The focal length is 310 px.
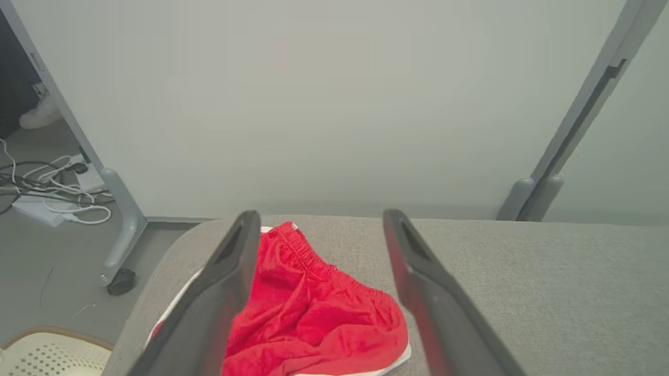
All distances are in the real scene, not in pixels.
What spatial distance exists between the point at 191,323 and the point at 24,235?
3.850 ft

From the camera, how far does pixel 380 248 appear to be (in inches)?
15.72

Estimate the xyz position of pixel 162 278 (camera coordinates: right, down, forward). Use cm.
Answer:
(-21.2, 11.1, 38.1)

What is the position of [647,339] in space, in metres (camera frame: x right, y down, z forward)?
(0.315, 0.153, 0.308)

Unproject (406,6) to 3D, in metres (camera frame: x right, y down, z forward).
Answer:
(0.105, -0.267, 0.447)

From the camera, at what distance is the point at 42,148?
1.132 meters

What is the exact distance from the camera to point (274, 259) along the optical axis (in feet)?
1.047

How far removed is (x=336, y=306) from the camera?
0.954 feet

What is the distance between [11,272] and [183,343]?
1095mm

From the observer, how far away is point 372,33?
0.475 m

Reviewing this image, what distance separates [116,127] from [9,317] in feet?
1.782

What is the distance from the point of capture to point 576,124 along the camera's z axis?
1.952ft

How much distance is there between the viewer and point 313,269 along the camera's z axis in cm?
32.1

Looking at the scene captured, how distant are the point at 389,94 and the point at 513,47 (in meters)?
0.207

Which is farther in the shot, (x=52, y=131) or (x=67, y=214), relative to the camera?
(x=52, y=131)

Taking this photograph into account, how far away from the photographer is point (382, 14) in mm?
456

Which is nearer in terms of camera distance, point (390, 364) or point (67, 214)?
point (390, 364)

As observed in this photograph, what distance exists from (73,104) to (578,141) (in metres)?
0.992

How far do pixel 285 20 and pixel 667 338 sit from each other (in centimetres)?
60.2

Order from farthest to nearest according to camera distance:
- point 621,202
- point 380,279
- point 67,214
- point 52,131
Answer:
1. point 52,131
2. point 67,214
3. point 621,202
4. point 380,279

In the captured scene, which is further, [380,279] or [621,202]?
[621,202]

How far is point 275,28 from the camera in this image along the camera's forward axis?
1.544 ft

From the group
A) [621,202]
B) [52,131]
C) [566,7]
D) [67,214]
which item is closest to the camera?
[566,7]
